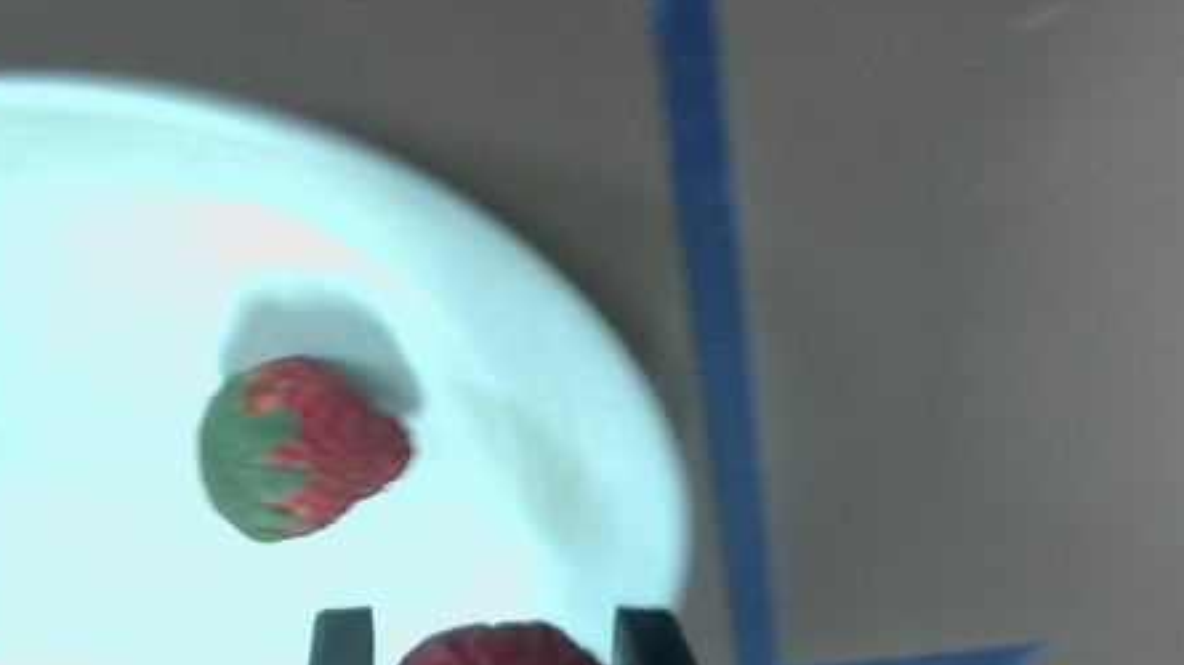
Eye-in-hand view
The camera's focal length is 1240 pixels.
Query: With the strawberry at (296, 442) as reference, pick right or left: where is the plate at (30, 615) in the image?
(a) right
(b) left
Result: (b) left
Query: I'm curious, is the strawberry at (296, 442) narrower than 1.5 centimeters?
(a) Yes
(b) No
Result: (b) No
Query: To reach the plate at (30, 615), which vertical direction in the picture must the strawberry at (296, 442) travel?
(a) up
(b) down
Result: (b) down
